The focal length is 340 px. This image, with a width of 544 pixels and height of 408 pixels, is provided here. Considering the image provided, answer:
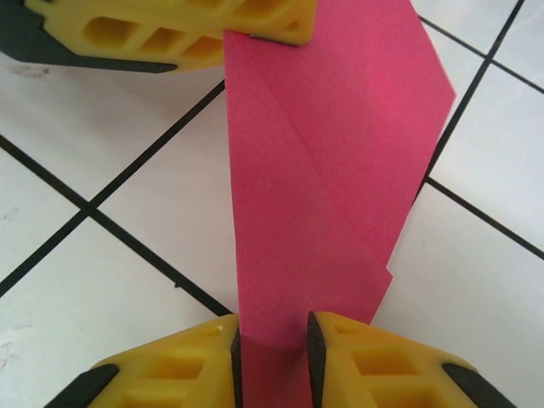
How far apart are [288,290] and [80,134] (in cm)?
10.5

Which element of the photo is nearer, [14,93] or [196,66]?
[196,66]

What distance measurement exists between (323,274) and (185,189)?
0.063 meters

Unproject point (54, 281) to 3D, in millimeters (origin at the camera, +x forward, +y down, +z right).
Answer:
(112, 25, -73)

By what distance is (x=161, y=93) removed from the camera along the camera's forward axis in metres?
0.149

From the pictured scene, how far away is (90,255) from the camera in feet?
0.386

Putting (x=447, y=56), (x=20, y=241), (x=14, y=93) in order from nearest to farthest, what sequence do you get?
(x=20, y=241)
(x=14, y=93)
(x=447, y=56)

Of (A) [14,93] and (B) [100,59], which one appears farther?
(A) [14,93]

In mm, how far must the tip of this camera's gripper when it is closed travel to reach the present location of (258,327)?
6

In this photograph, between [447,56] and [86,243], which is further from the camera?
[447,56]

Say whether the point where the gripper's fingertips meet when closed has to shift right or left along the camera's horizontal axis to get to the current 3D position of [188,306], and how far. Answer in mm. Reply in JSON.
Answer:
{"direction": "left", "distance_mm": 31}

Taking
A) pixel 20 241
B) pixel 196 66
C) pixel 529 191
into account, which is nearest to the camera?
pixel 196 66

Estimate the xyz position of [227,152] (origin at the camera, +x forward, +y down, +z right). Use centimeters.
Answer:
(14.2, -2.3, -1.9)

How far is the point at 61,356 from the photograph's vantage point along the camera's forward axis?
104mm

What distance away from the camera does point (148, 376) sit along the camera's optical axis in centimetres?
6.4

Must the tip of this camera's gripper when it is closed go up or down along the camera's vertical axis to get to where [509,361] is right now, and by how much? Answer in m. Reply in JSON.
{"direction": "down", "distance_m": 0.024}

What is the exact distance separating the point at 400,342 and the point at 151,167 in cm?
10.8

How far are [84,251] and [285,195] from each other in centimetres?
7.5

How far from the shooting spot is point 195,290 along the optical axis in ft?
0.389

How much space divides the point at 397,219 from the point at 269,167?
0.070 metres

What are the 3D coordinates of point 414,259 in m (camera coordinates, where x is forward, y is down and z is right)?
(0.136, 0.021, 0.058)

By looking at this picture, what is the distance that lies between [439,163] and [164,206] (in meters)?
0.125

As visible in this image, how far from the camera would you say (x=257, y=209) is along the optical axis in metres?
0.096

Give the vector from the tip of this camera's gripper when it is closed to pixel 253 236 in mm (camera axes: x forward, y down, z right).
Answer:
(2, -26, -7)

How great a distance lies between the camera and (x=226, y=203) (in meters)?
0.133

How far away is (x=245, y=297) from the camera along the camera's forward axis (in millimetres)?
92

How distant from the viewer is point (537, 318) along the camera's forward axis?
135mm
